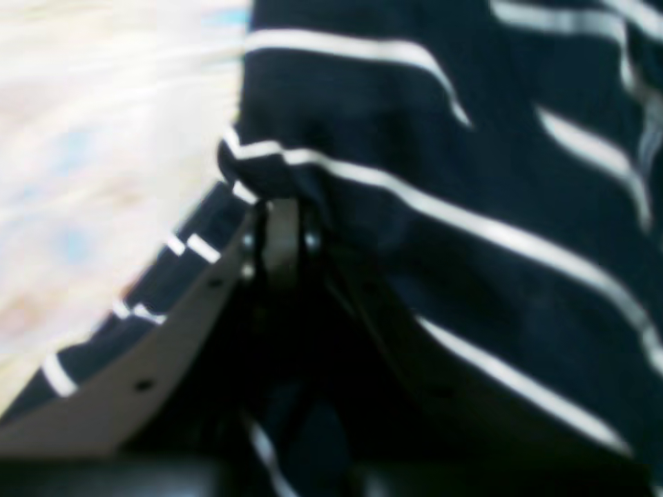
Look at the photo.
Question: distance camera pixel (93,108)
I need it in cm.
Answer: Around 11.2 cm.

Question: Find the real distance, not the image one, between pixel (188,81) and pixel (553,171). I need it in cm.
Answer: Around 12.4 cm.

Question: What's the camera depth reading for pixel (189,44)? I need it in cm.
Answer: Around 11.8 cm.

Question: How much distance separates the camera from pixel (553,171)? I need it in cm.
Answer: Around 13.4 cm.

